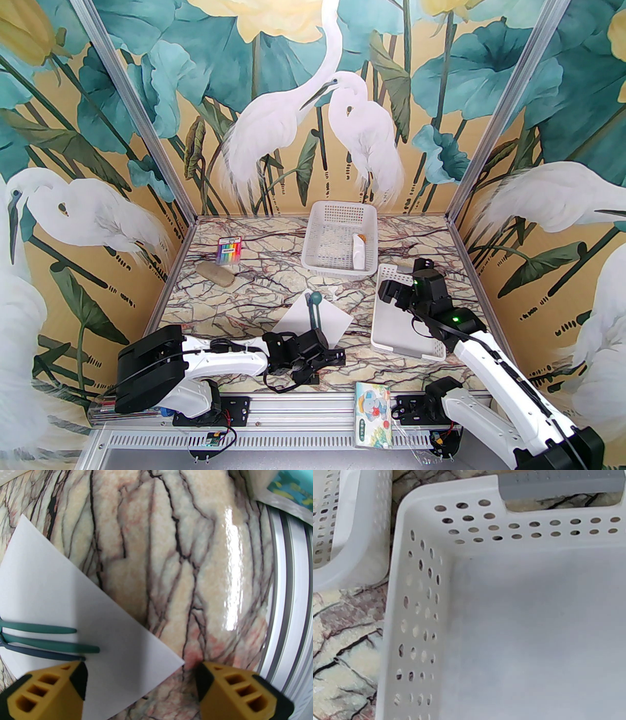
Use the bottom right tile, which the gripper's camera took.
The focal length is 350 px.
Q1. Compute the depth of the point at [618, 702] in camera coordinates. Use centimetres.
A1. approximately 22.0 centimetres

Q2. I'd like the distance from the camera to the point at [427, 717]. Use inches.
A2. approximately 9.1 inches

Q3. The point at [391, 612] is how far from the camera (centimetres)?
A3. approximately 19.3 centimetres

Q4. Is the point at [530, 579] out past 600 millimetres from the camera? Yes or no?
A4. no

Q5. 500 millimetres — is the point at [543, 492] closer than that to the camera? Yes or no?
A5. yes

